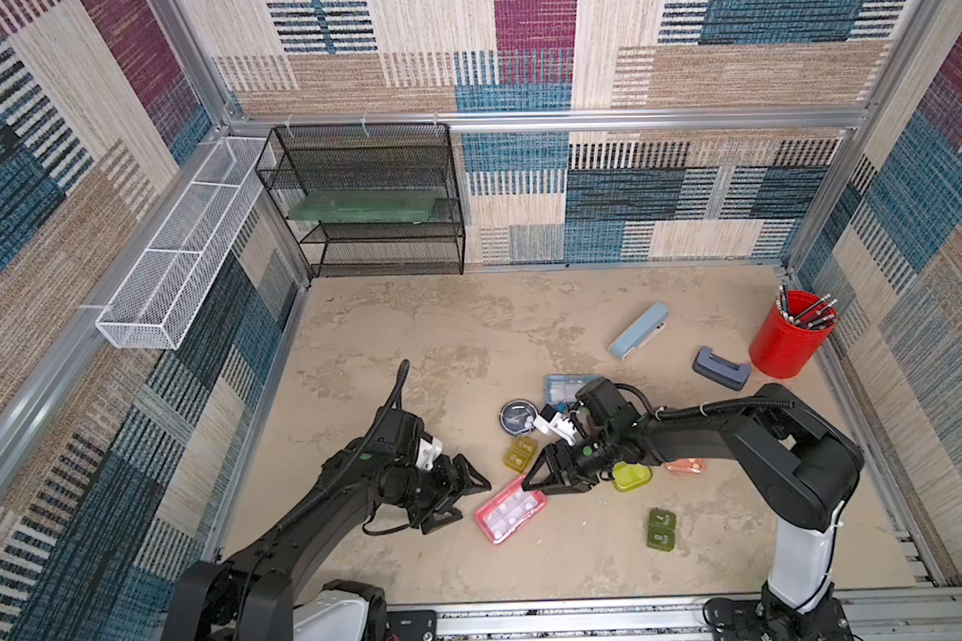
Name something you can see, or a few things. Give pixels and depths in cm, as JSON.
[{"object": "small green two-compartment pillbox", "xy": [660, 535], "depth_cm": 81.7}, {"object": "red pen cup", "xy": [799, 327], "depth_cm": 91.6}, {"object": "black wire mesh shelf", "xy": [363, 204], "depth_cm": 99.2}]
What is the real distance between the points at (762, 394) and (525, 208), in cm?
72.5
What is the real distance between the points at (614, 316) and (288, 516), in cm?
78.6
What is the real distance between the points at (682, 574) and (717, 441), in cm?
38.3
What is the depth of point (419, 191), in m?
1.11
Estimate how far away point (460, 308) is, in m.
1.17
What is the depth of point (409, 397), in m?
1.00
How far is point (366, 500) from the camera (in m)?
0.60
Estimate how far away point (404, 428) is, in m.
0.73
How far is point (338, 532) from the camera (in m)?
0.55
